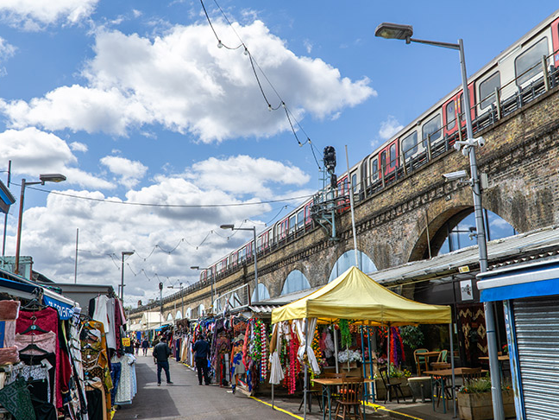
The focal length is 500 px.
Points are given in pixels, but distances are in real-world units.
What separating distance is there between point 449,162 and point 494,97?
2713mm

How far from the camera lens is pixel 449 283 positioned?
14.6 meters

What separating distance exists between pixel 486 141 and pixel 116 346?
11.1 metres

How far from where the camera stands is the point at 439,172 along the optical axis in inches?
634

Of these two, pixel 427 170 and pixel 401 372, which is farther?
pixel 427 170

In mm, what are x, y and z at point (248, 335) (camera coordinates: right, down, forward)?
(-879, 3524, 14172)

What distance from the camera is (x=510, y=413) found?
9223mm

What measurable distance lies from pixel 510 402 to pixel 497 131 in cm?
751

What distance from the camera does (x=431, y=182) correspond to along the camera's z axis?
1650cm

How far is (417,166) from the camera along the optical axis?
1852cm

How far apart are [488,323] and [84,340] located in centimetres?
697

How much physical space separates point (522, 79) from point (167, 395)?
13961 mm

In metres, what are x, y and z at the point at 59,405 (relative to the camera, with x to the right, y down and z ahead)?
(-2.86, 2.54, 6.59)

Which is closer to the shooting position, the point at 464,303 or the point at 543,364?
the point at 543,364

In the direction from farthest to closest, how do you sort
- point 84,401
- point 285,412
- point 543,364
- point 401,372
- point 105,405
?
point 401,372 > point 285,412 > point 105,405 > point 84,401 > point 543,364

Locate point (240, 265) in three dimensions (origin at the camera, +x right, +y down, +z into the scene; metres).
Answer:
(-3.42, 4.86, 44.12)

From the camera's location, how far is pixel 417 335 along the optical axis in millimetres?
15747

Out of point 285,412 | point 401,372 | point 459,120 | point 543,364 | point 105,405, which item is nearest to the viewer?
point 543,364

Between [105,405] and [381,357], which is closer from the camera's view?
[105,405]

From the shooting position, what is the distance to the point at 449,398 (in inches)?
444

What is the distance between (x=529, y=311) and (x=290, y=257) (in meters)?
25.4

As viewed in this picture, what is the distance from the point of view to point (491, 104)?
15.3 m

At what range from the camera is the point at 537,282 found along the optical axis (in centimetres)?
584
